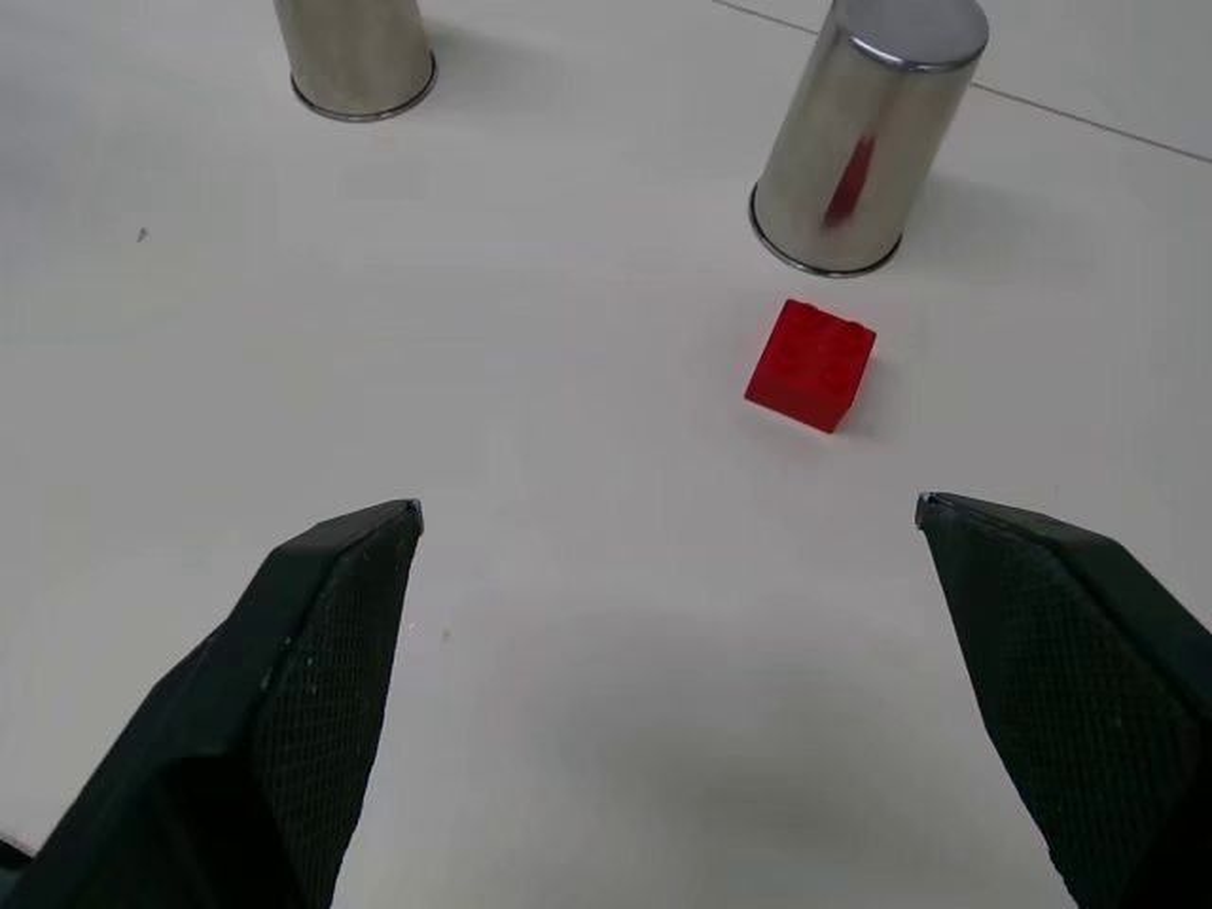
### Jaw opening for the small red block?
1.2 inches

